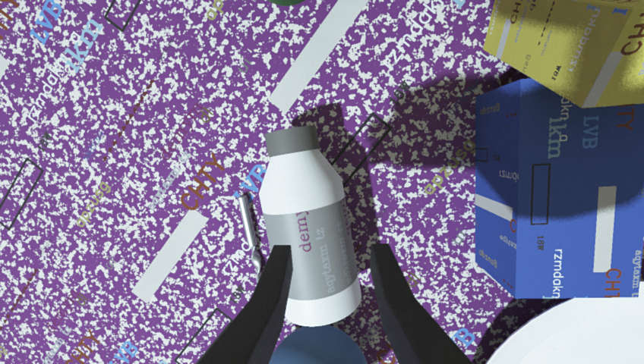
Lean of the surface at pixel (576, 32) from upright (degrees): 0
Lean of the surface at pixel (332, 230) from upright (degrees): 49
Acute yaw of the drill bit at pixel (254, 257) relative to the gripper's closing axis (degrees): 81
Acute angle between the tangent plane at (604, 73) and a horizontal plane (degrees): 31
